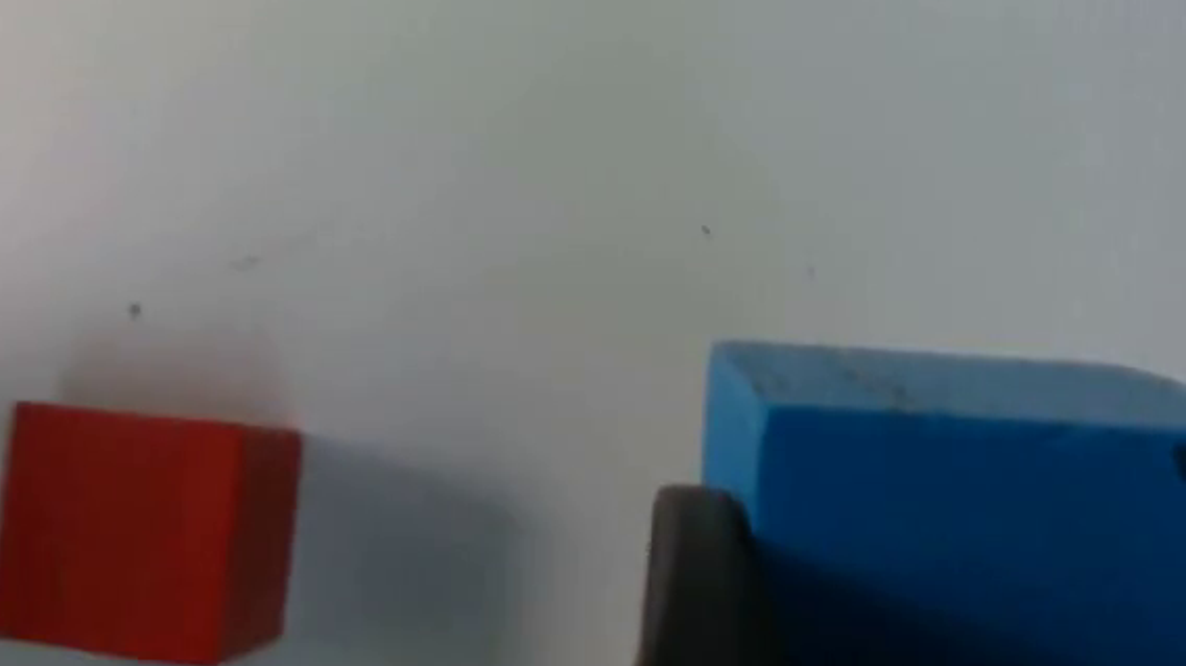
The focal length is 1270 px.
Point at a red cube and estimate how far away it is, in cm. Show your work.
Pixel: (145, 525)
Endpoints: (0, 519), (289, 553)
Apparent size = sqrt((289 - 0)^2 + (553 - 519)^2) = 291 px
Real size ≈ 6.6 cm
Depth = focal length * real size / apparent size = 1270 * 6.6 / 291 = 28.8 cm
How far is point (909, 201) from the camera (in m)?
0.31
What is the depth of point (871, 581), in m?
0.10
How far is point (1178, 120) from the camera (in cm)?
31.0
